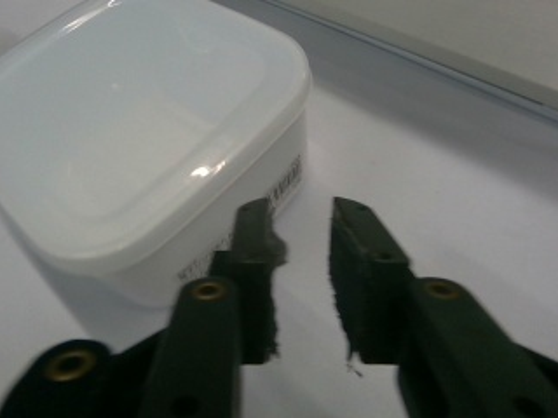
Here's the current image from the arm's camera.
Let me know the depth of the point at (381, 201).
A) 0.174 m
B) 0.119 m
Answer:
A
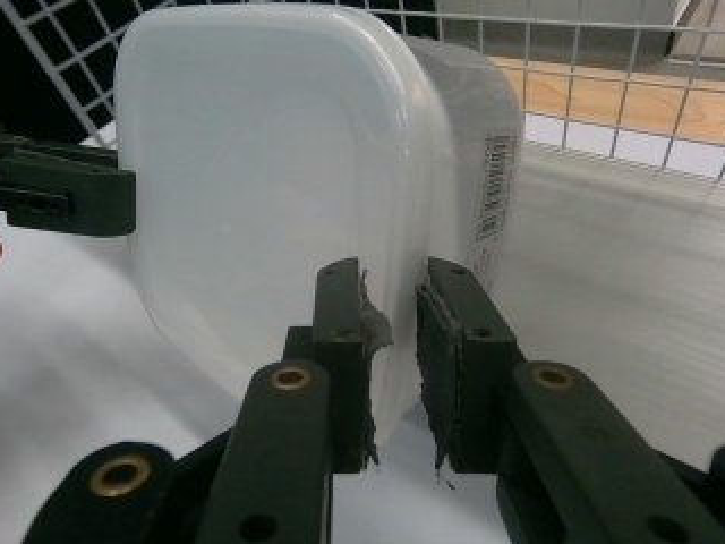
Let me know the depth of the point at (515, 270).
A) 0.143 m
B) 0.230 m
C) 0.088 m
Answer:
B
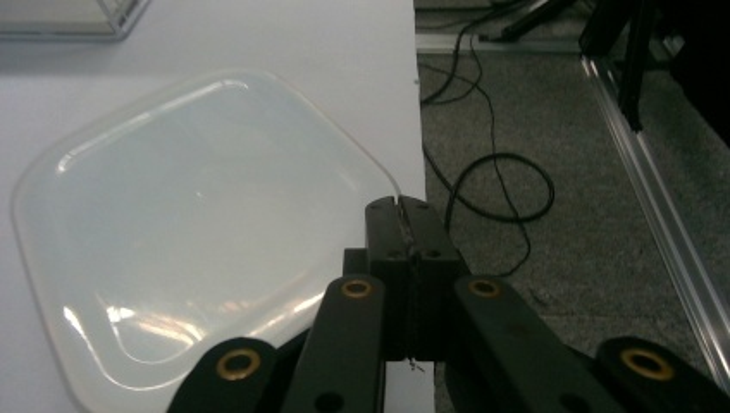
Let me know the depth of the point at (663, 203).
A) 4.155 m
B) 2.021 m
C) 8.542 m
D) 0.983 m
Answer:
D
